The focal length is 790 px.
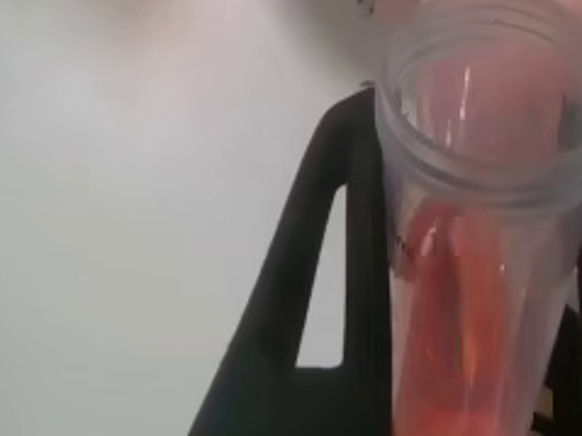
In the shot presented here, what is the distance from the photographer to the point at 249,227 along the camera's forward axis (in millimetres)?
305

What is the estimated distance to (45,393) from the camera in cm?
31.1

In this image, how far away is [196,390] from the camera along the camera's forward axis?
1.110 ft

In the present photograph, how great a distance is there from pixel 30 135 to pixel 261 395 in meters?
0.197

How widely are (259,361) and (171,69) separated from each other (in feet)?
0.627

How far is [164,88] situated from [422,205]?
6.76 inches

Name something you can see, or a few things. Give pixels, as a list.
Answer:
- red tube (490, 259)

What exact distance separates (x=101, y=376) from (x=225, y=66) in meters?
0.129

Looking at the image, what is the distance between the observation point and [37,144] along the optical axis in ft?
0.848

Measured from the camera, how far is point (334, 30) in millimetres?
274

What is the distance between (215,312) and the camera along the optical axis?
32.1 centimetres

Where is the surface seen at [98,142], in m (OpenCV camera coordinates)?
(-0.060, -0.025, 0.265)

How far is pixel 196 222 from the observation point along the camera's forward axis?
0.296 metres

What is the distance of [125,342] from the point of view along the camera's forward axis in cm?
31.2

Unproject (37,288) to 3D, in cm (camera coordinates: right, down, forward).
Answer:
(-8.4, 2.3, 28.6)
